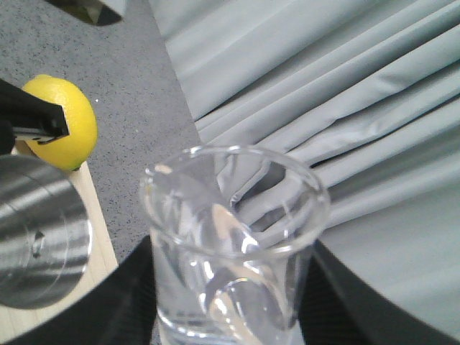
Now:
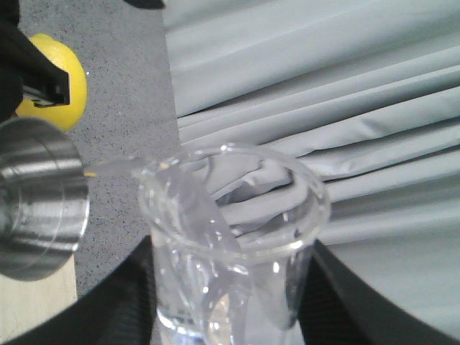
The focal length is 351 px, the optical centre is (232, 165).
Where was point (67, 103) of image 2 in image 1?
[67, 133]
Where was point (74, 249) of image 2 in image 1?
[83, 270]
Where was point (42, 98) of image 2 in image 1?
[41, 135]
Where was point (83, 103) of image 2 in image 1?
[95, 130]
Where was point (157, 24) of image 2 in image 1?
[154, 36]
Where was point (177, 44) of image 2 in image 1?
[178, 50]
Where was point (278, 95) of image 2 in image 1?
[287, 74]
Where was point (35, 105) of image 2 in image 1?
[39, 143]
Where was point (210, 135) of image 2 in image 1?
[230, 130]
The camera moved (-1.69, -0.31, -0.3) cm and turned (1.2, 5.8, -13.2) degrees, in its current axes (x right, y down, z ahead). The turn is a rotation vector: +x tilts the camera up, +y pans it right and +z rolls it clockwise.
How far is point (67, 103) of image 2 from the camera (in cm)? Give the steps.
Same point in image 1: (67, 133)
Lens distortion: small
Without the rotation = (67, 133) rotated by (-1.2, -5.8, 13.2) degrees = (34, 96)
Disparity in x = 34 - 67 = -33 px
Pixels from centre = 34 - 232 = -198 px
Depth = (focal length * move right - pixels from centre * move ahead) / disparity = (351 * (-1.69) - (-198) * (-0.3)) / (-33) = (-593.19 - 59.4) / (-33) = -652.59 / (-33) = 19.8 cm
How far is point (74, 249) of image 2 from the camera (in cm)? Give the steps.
Same point in image 1: (83, 270)
Lens distortion: small
Without the rotation = (83, 270) rotated by (-1.2, -5.8, 13.2) degrees = (16, 241)
Disparity in x = 16 - 74 = -58 px
Pixels from centre = 16 - 232 = -216 px
Depth = (focal length * move right - pixels from centre * move ahead) / disparity = (351 * (-1.69) - (-216) * (-0.3)) / (-58) = (-593.19 - 64.8) / (-58) = -657.99 / (-58) = 11.3 cm
